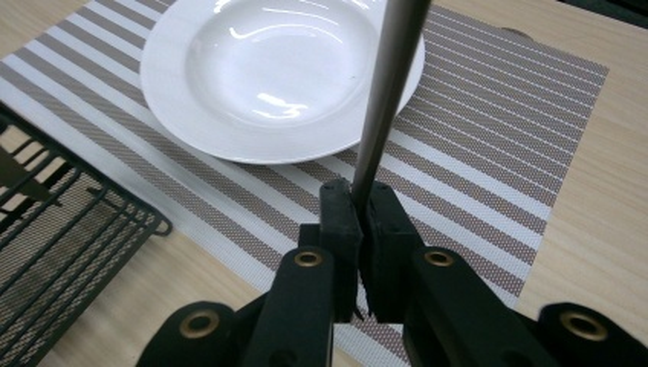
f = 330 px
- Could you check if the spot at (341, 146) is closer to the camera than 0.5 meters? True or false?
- true
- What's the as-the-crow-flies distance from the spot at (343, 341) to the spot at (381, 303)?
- 0.126 meters
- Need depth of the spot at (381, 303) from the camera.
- 0.078 meters
